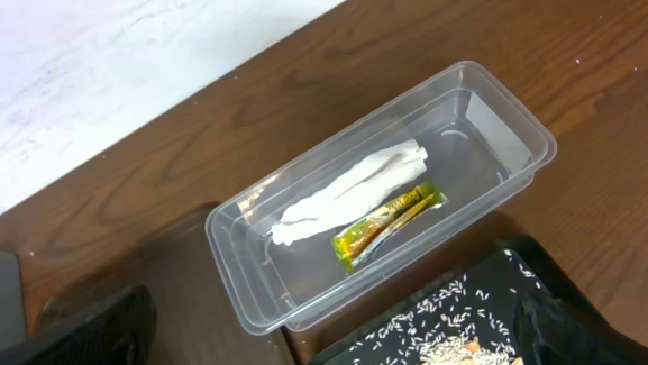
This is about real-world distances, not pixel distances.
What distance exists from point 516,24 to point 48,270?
2.376 ft

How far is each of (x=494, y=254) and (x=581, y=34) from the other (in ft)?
1.020

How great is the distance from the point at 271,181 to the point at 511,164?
0.258 meters

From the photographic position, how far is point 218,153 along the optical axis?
1.681 ft

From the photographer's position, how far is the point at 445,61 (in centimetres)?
48.5

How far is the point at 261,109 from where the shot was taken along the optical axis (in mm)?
522

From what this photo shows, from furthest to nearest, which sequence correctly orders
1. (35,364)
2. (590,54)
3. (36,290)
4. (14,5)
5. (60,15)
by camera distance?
(36,290) > (590,54) > (60,15) > (14,5) > (35,364)

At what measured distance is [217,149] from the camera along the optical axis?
0.515 meters

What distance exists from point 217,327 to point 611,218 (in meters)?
0.449

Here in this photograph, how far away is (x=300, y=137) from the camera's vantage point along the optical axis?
1.613 feet

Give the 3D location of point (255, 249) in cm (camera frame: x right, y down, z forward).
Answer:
(-8.0, 7.9, 43.1)

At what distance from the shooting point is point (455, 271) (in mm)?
386

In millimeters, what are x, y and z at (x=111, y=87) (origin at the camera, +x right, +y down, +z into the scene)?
(-281, -127, 485)

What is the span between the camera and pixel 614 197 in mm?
379

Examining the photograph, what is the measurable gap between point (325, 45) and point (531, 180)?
33.4cm

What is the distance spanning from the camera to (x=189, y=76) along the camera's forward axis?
1.743 ft

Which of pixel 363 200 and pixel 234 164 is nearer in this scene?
pixel 363 200

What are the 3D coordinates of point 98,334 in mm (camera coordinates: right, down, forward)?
(-46, 31, 74)

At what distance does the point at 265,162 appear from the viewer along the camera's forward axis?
19.30 inches

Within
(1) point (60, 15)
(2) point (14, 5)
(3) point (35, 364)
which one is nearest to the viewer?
(3) point (35, 364)

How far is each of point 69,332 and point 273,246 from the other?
1.232ft

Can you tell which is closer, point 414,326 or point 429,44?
point 414,326
